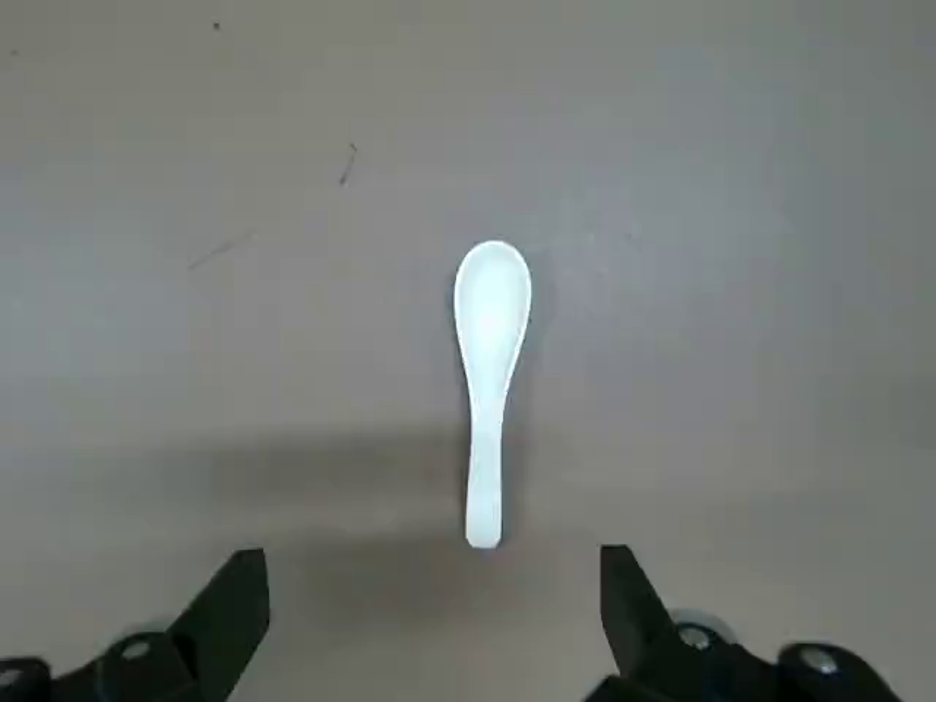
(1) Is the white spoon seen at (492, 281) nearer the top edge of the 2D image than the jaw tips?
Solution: Yes.
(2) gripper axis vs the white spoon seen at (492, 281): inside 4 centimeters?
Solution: No
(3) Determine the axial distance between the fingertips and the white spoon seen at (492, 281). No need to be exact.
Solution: Around 11 centimeters to go.
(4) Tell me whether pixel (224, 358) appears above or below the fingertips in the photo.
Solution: Pixel (224, 358) appears above the fingertips in the photo.
